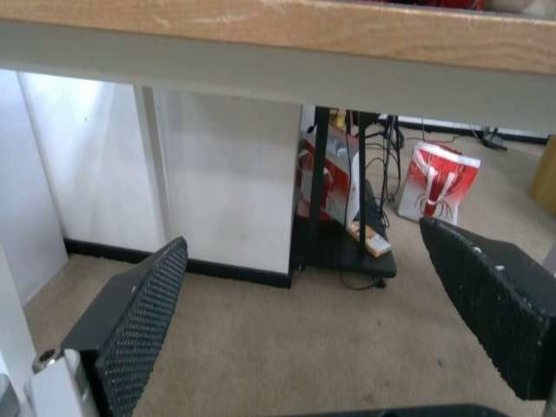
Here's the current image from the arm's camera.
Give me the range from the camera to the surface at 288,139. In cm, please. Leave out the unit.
89.4
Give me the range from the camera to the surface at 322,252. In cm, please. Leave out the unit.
115.4
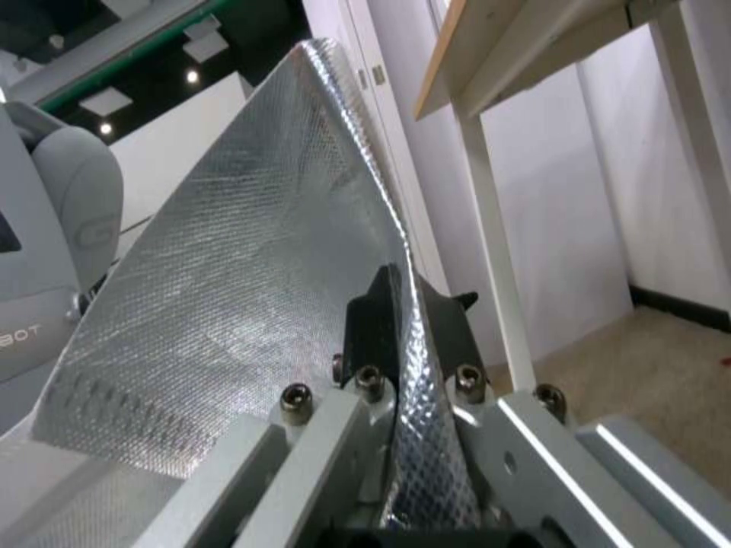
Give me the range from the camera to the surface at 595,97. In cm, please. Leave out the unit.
120.3
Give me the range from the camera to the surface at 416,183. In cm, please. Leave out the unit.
114.4
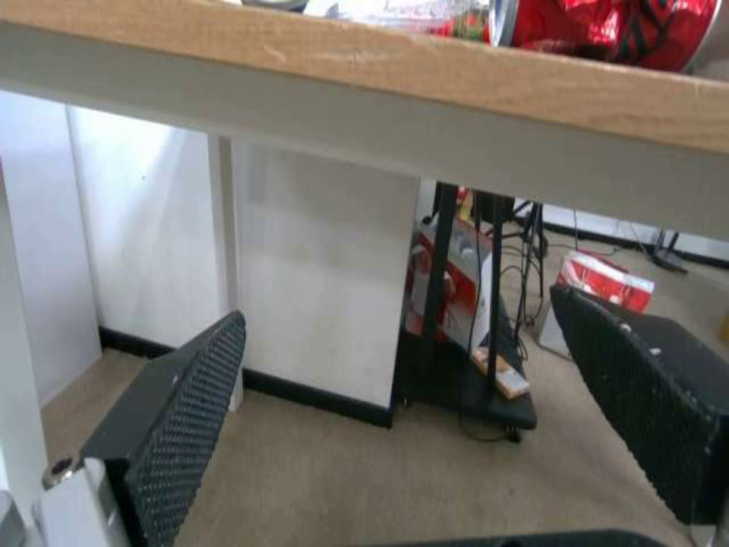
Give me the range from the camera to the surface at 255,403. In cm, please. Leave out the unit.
106.4
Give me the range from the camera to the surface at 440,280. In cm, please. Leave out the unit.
104.2
